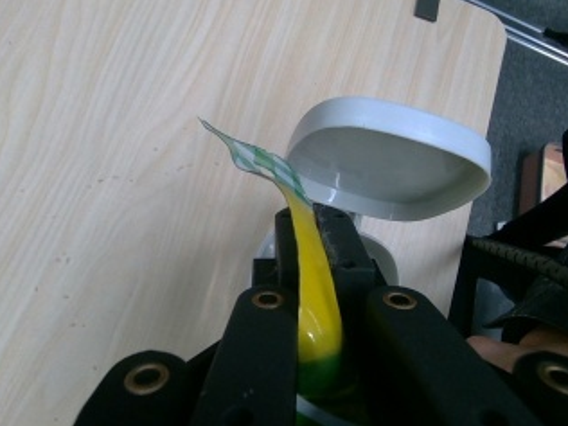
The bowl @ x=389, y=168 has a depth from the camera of 16.5 cm.
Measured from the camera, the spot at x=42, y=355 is 25.1 cm away.
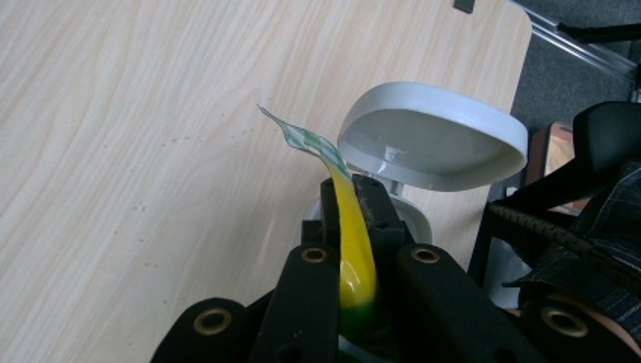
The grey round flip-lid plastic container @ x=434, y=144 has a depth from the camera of 15.2 cm.
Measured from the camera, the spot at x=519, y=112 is 110.6 cm away.
